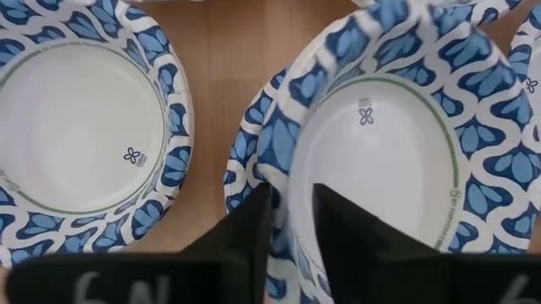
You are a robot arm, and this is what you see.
What's the camera's distance to point x=134, y=132 (cm)? Number only.
21.4
Which one is deeper in the image, point x=329, y=192 or point x=280, y=33?
point x=280, y=33
which is nearer, point x=143, y=43 or point x=130, y=141
point x=143, y=43
